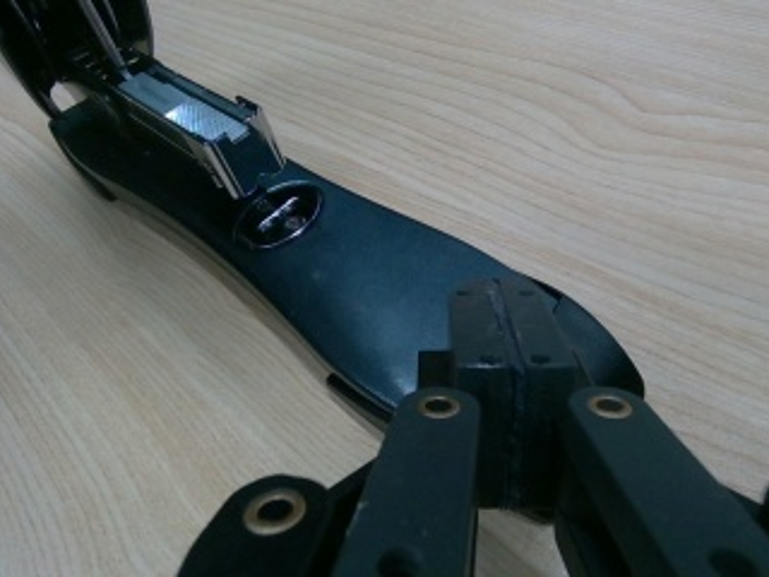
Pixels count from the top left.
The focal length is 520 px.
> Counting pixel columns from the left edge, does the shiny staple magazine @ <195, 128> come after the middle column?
no
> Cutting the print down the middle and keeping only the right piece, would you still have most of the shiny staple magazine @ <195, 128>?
no
